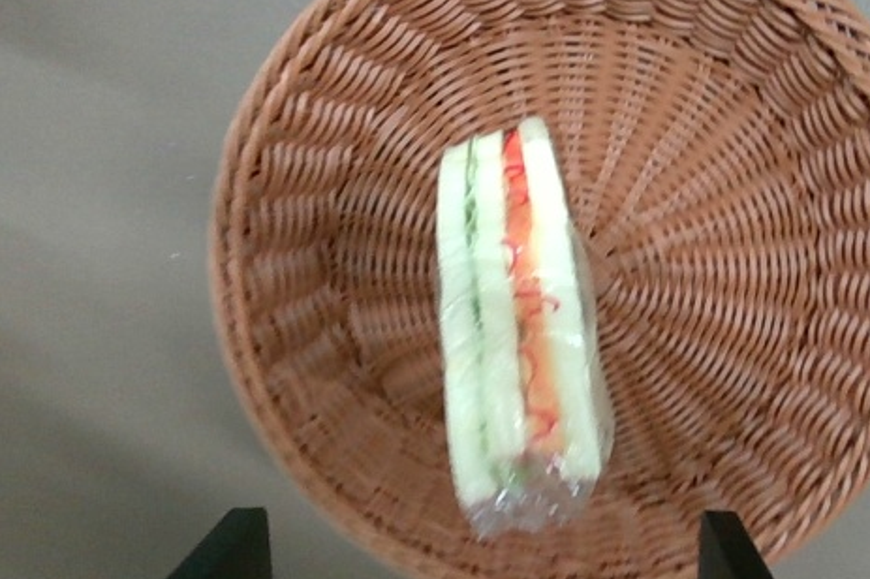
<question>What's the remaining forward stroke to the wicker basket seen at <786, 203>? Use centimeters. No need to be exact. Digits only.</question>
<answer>17</answer>
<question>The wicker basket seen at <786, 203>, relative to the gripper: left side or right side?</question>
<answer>right</answer>
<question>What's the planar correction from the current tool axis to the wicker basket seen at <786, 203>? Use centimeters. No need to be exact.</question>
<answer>right: 12 and up: 6</answer>
